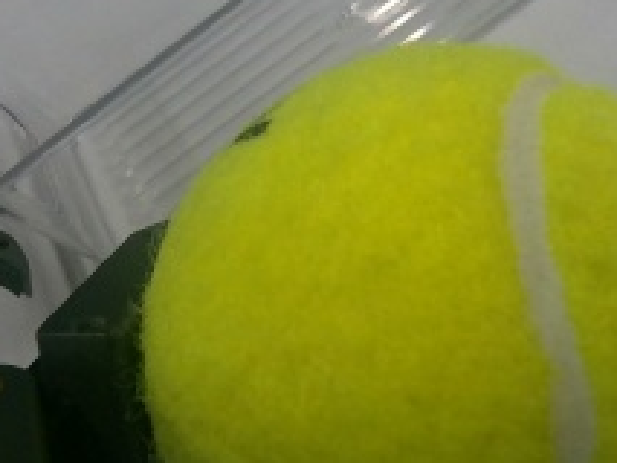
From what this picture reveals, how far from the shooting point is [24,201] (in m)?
0.210

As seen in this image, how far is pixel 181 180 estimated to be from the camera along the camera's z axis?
0.844ft

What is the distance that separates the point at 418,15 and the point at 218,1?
0.308 feet

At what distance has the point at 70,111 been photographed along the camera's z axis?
0.971 feet

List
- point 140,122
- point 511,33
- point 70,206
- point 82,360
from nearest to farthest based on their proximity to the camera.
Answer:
point 82,360 → point 511,33 → point 70,206 → point 140,122

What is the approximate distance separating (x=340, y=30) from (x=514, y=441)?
0.739ft

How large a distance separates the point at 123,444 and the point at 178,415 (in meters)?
0.018

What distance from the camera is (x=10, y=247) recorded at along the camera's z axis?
19.4cm

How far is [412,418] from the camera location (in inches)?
2.06

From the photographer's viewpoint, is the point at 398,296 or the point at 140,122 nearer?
the point at 398,296

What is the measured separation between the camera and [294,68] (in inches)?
10.11

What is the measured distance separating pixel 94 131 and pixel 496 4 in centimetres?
17.6

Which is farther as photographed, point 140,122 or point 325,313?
point 140,122

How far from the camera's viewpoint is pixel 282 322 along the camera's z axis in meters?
0.057

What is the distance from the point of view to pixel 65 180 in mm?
269

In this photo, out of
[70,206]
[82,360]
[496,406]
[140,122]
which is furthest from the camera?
[140,122]

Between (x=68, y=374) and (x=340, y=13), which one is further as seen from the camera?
(x=340, y=13)

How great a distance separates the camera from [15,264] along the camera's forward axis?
0.636 feet

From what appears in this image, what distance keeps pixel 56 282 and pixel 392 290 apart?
9.33 inches

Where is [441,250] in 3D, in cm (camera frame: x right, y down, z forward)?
(1.2, 0.2, 5.5)

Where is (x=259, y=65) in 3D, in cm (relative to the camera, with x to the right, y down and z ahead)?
(-1.9, -6.8, 26.4)

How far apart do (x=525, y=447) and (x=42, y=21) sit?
282 millimetres

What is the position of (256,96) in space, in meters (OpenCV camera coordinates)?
(-0.020, -0.053, 0.259)
